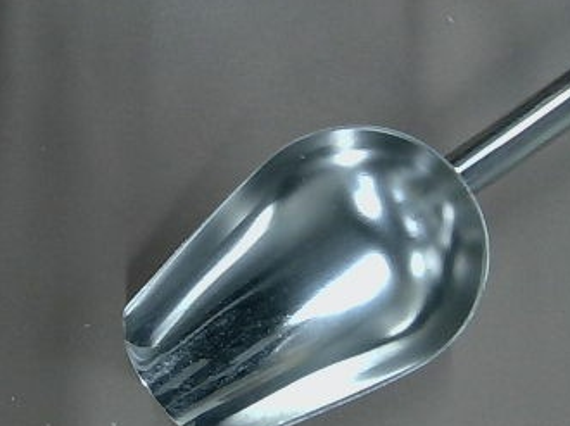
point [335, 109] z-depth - 13.8 inches
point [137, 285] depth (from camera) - 13.0 inches
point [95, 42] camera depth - 13.3 inches
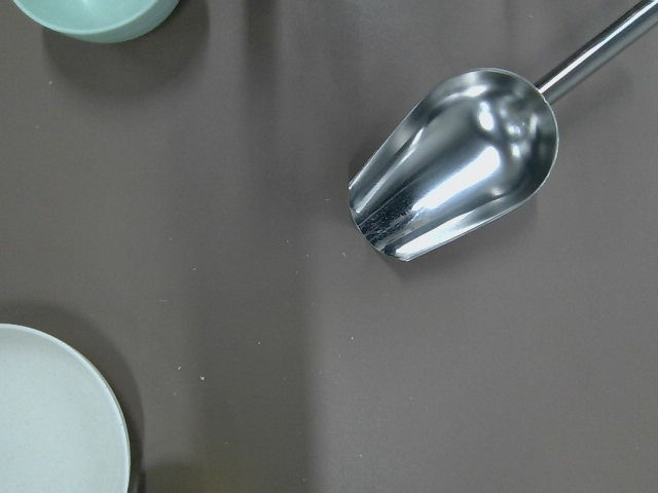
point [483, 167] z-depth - 13.0 inches
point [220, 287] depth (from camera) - 14.2 inches
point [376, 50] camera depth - 14.1 inches
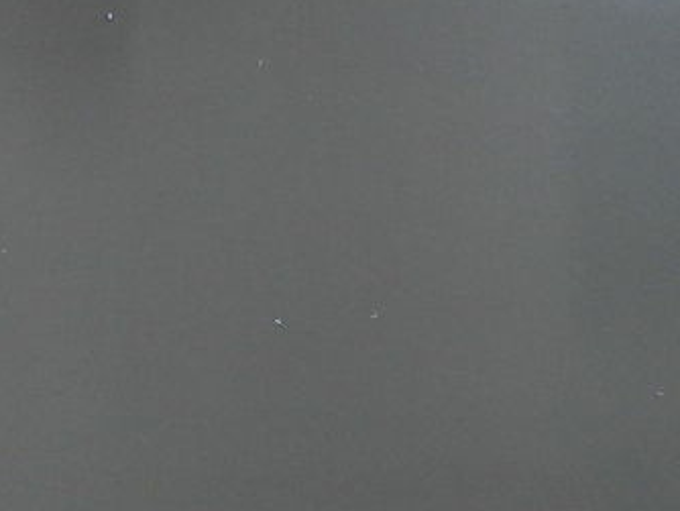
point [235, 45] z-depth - 14.5 inches
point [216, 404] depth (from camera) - 13.6 inches
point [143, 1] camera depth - 14.5 inches
